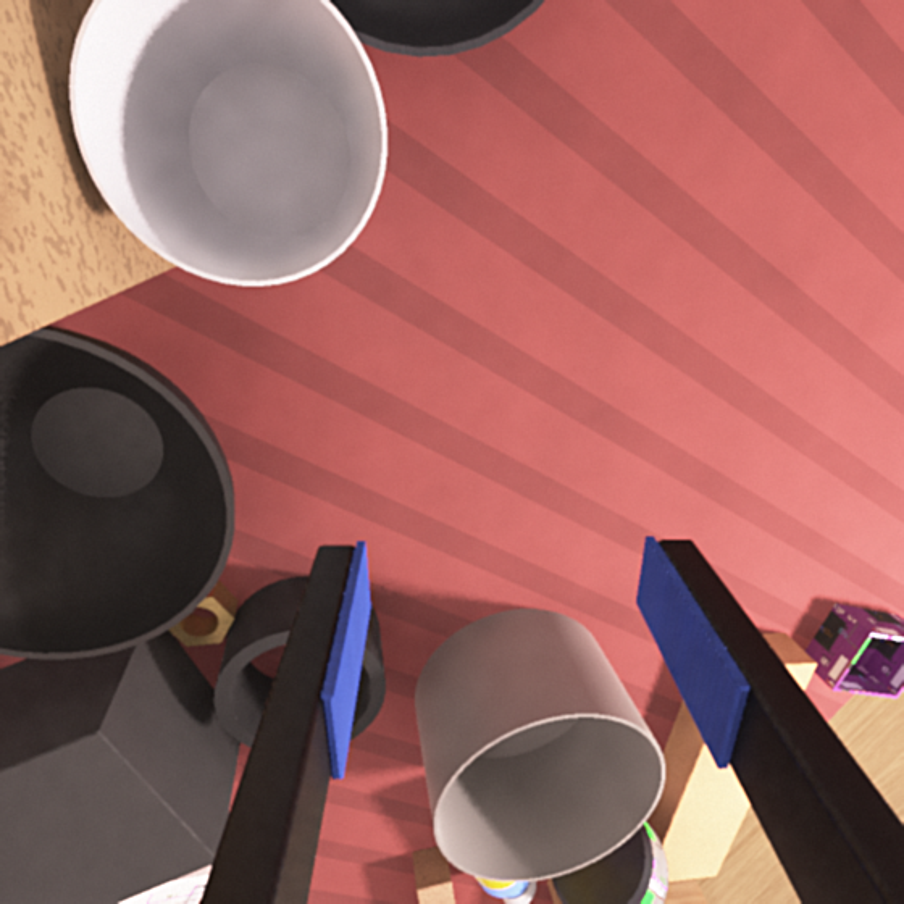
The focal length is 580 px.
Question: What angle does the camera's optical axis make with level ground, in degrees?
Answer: 64

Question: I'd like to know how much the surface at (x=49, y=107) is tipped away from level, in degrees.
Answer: 90

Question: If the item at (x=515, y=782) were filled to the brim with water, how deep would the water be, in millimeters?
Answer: 86

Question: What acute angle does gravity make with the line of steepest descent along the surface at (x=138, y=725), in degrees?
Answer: 0

